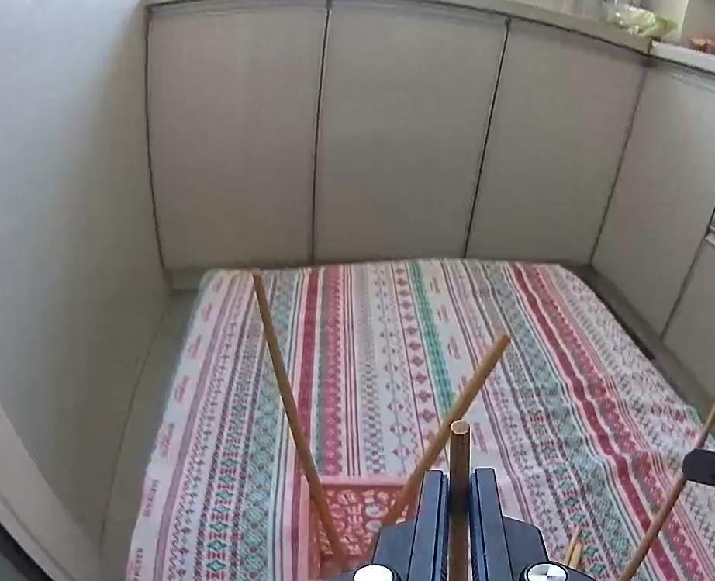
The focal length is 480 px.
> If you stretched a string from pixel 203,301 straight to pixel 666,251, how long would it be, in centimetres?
about 101.4 centimetres
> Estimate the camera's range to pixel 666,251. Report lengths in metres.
about 0.980 metres
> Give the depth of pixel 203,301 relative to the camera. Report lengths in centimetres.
about 63.6 centimetres
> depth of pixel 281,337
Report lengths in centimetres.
about 57.4 centimetres
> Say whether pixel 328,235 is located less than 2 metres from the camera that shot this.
yes
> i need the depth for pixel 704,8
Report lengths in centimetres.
about 108.0 centimetres
